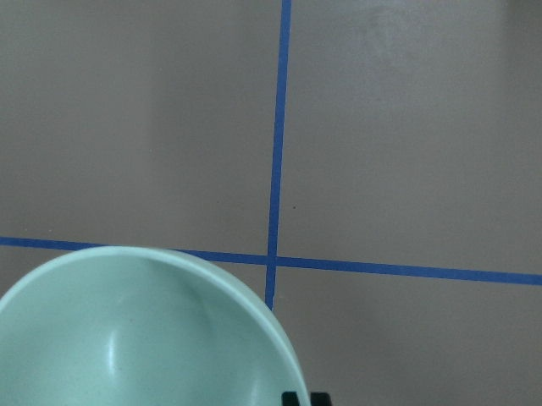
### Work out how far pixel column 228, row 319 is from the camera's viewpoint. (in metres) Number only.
0.19

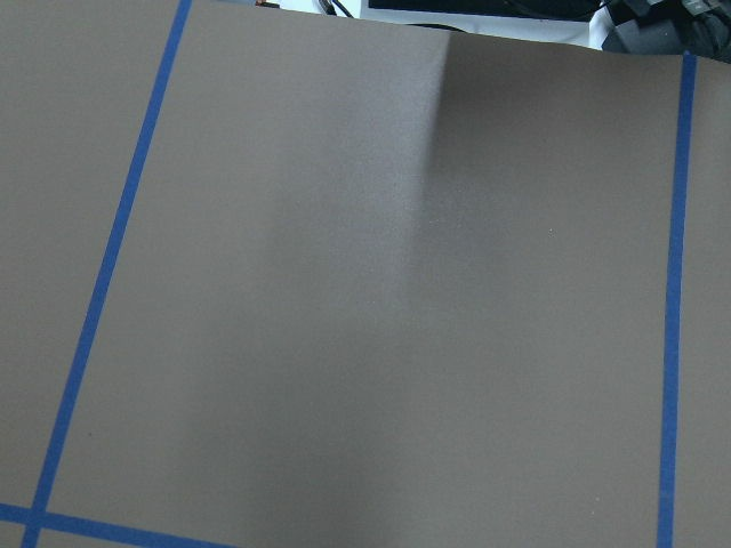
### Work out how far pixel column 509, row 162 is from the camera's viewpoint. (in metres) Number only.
0.40

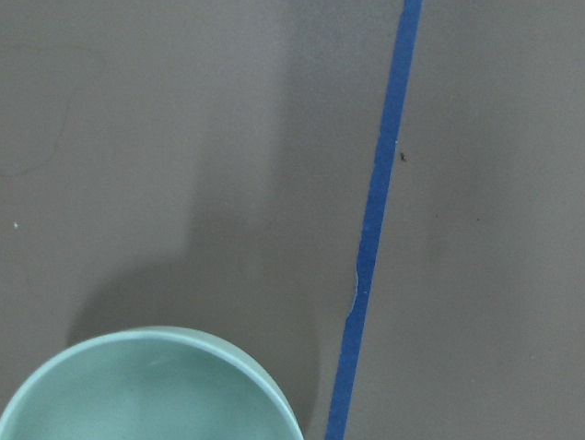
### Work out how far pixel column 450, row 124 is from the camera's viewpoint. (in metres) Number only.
0.22

